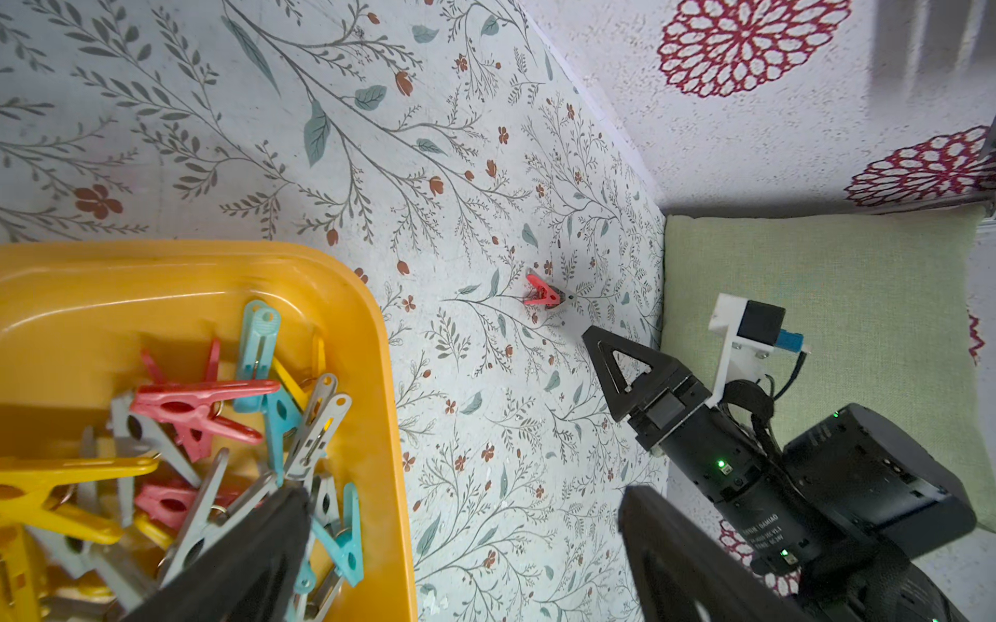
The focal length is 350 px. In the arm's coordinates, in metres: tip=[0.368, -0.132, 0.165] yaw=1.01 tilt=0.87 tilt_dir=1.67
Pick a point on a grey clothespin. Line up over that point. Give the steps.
Grey clothespin: at (140, 437)
Going straight down, the gripper lands at: (297, 405)
Offset right in the picture ~ -0.067 m
Offset up in the picture ~ -0.003 m
Picture right, in the arm's axes = (cos(yaw), sin(yaw)) = (cos(1.01), sin(1.01)) = (0.532, 0.847)
Picture up, in the arm's axes = (-sin(yaw), cos(yaw)) = (-0.847, 0.532)
Move = offset right * picture right + offset up * picture up = -0.067 * (0.532, 0.847) + (-0.003) * (-0.847, 0.532) = (-0.033, -0.058) m
New position = tip + move = (0.368, -0.132) + (-0.033, -0.058) = (0.335, -0.190) m
Length of the move = sqrt((-0.033)**2 + (-0.058)**2) = 0.067 m
Lined up to begin with (within 0.02 m)? 0.067 >= 0.02, so no
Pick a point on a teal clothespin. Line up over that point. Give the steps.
Teal clothespin: at (261, 318)
Going straight down, the gripper lands at: (297, 405)
Offset right in the picture ~ -0.022 m
Offset up in the picture ~ 0.049 m
Picture right, in the arm's axes = (cos(yaw), sin(yaw)) = (cos(1.01), sin(1.01)) = (0.532, 0.847)
Picture up, in the arm's axes = (-sin(yaw), cos(yaw)) = (-0.847, 0.532)
Move = offset right * picture right + offset up * picture up = -0.022 * (0.532, 0.847) + 0.049 * (-0.847, 0.532) = (-0.053, 0.007) m
New position = tip + move = (0.368, -0.132) + (-0.053, 0.007) = (0.315, -0.125) m
Length of the move = sqrt((-0.053)**2 + 0.007**2) = 0.053 m
Lined up to begin with (within 0.02 m)? 0.053 >= 0.02, so no
